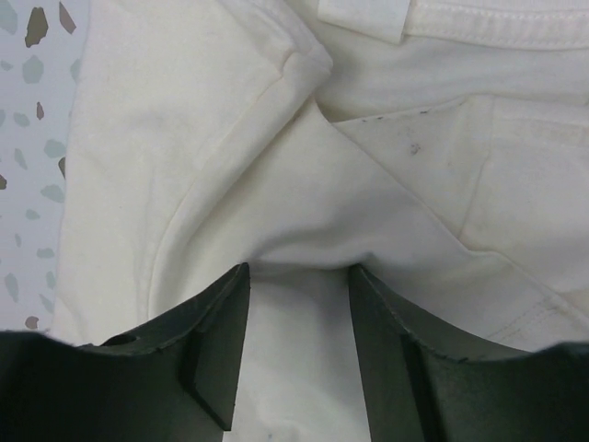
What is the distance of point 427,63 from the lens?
0.408ft

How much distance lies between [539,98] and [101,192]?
0.619 ft

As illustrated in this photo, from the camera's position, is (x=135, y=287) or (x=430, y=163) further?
(x=135, y=287)

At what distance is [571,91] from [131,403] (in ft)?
0.478

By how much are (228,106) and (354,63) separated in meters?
0.049

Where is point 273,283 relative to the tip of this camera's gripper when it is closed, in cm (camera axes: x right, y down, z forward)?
(-1.1, 0.7, 1.0)

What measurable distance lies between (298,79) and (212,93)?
0.037 m

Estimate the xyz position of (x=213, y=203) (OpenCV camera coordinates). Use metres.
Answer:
(-0.037, -0.010, 0.151)

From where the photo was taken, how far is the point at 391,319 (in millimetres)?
86

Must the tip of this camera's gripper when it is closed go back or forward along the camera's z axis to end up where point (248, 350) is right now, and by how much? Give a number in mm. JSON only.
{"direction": "forward", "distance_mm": 23}

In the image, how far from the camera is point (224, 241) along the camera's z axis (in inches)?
6.19

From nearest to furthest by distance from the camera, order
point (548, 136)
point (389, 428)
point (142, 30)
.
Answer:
point (389, 428) < point (548, 136) < point (142, 30)

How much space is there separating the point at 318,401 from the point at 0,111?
22.1 cm

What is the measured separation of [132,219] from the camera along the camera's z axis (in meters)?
0.171

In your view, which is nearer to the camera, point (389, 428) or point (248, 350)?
point (389, 428)

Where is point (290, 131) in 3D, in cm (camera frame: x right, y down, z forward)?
(-0.4, -3.6, 13.5)

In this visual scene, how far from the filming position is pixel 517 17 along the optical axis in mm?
113

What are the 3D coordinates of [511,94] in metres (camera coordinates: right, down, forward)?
(0.071, -0.045, 0.122)

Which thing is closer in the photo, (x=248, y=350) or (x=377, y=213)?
(x=377, y=213)

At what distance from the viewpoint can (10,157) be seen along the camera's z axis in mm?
195

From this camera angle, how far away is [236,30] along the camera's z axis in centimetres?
12.9

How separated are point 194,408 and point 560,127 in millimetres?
136

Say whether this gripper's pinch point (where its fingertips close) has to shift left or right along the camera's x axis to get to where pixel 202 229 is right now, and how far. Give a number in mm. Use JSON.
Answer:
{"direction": "left", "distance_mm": 42}

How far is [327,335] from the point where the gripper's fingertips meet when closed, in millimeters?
34

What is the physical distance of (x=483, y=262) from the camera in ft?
0.439

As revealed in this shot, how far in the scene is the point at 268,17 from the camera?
123mm

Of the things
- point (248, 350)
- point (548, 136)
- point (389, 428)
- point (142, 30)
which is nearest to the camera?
point (389, 428)
